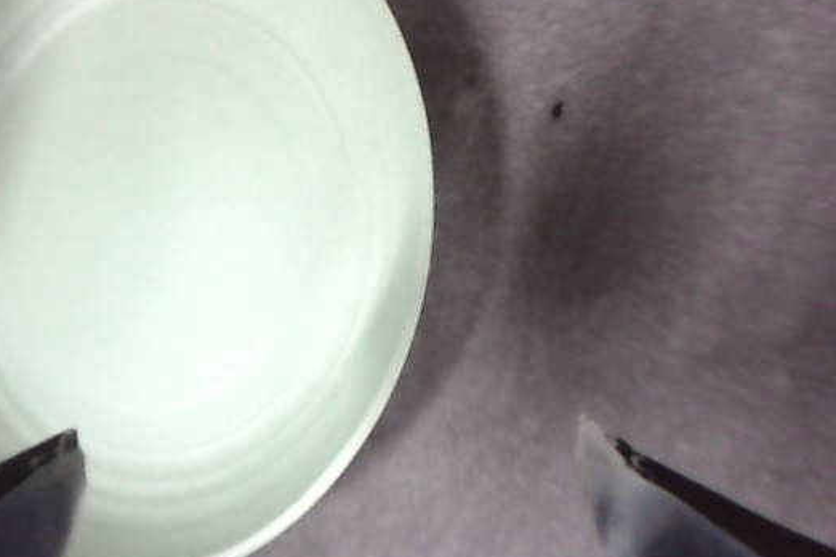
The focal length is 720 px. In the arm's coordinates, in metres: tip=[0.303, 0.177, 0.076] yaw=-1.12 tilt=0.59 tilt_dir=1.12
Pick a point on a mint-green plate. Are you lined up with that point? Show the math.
Mint-green plate: at (144, 192)
Going straight down, the gripper lands at: (425, 426)
Gap right in the picture ≈ -0.089 m
Gap up in the picture ≈ 0.069 m
Picture right, in the arm's axes = (cos(yaw), sin(yaw)) = (cos(-1.12), sin(-1.12)) = (0.436, -0.900)
Picture up, in the arm's axes = (-sin(yaw), cos(yaw)) = (0.900, 0.436)
Move = gap right * picture right + gap up * picture up = -0.089 * (0.436, -0.900) + 0.069 * (0.900, 0.436) = (0.023, 0.110) m
Goal = tip + move = (0.303, 0.177) + (0.023, 0.110) = (0.326, 0.287) m
Length of the move = sqrt(0.023^2 + 0.110^2) = 0.112 m
Lined up (within 0.02 m)? 0.112 >= 0.02, so no
